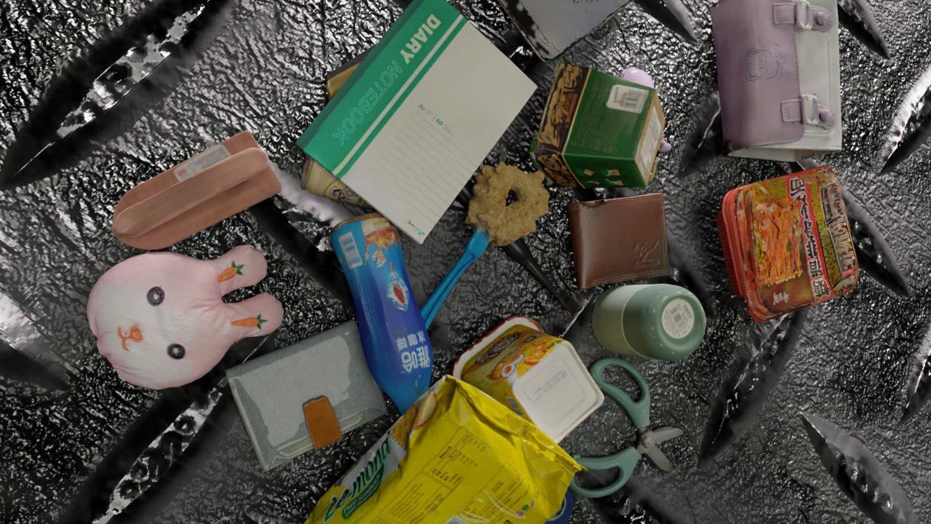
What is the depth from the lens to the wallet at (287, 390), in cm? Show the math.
Edges: (243, 424), (371, 374)
Physical size across the line of sight ≈ 13.2 cm
Size in pixels = √((371 − 243)² + (424 − 374)²) = 137 px
Focal length ≈ 670 px
Distance = focal length × physical size ÷ size in pixels = 670 × 13.2 ÷ 137 = 64.6 cm
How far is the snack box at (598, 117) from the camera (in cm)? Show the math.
Edges: (542, 116), (657, 153)
Physical size across the line of sight ≈ 12.7 cm
Size in pixels = √((657 − 542)² + (153 − 116)²) = 121 px
Distance = focal length × physical size ÷ size in pixels = 670 × 12.7 ÷ 121 = 70.3 cm
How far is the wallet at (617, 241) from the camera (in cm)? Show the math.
Edges: (572, 245), (666, 235)
Physical size across the line of sight ≈ 11.0 cm
Size in pixels = √((666 − 572)² + (245 − 235)²) = 95 px
Distance = focal length × physical size ÷ size in pixels = 670 × 11.0 ÷ 95 = 77.6 cm
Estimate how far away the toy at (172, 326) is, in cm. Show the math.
Edges: (86, 317), (283, 317)
Physical size across the line of sight ≈ 17.7 cm
Size in pixels = 283 − 86 = 197 px
Distance = focal length × physical size ÷ size in pixels = 670 × 17.7 ÷ 197 = 60.2 cm
